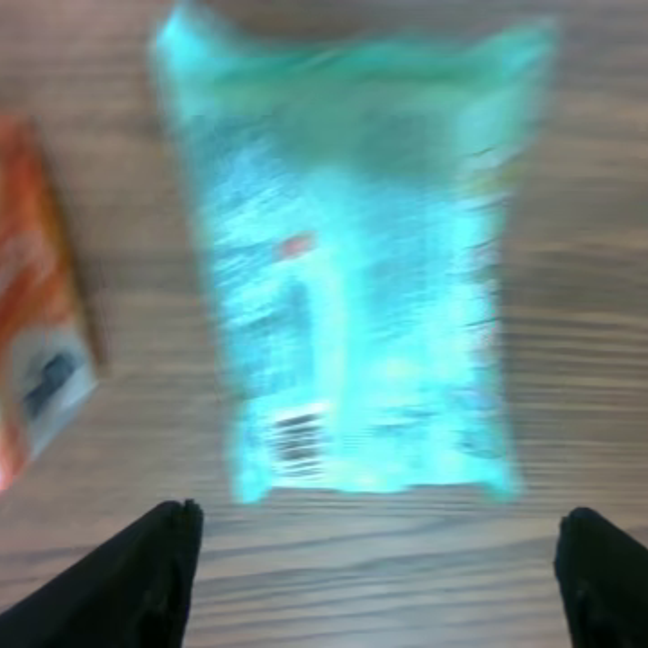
Tell me the along-axis distance from the gripper's tips to the teal packet at x=353, y=141. Report lengths in mm. Number only. 52
How far across, left or right, is the teal packet at x=353, y=141 from the jaws? Report lengths in mm. Number only. Positive means left. 6
Where does the teal packet at x=353, y=141 lie vertically with respect to the gripper's line of approach, according to the wrist camera? Report lengths in mm. Number only. Count down as positive. -55
